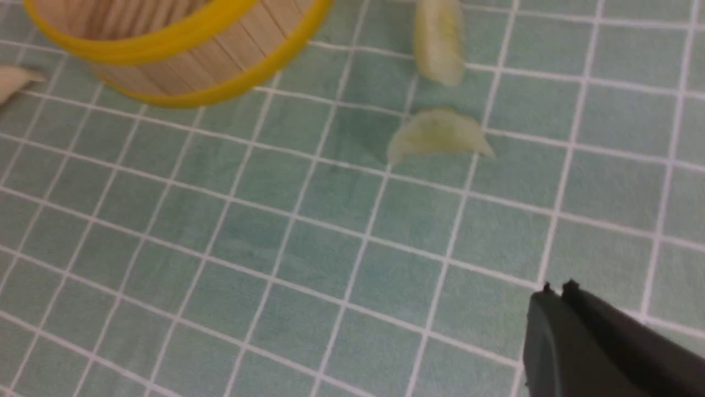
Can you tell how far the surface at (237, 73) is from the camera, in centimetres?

33.1 centimetres

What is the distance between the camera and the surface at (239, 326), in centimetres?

29.4 centimetres

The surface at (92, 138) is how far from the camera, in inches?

14.7 inches

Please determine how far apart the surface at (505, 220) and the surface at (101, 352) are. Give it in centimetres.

25.7 centimetres

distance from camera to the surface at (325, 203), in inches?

12.0 inches

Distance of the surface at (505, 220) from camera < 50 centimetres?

yes

